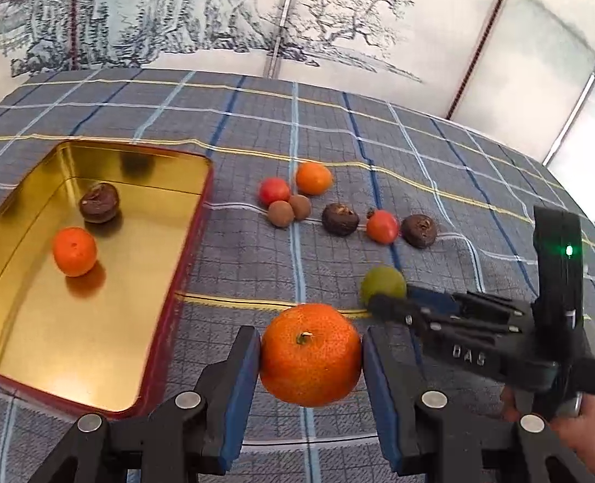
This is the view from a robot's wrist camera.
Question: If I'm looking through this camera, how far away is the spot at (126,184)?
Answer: 12.7 inches

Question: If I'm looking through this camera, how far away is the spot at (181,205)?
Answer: 12.5 inches

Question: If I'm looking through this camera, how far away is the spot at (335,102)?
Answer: 24.0 inches

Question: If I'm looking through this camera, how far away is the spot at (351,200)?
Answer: 15.1 inches

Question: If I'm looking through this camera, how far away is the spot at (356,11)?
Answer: 25.3 inches

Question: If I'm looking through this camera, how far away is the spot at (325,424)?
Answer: 7.9 inches

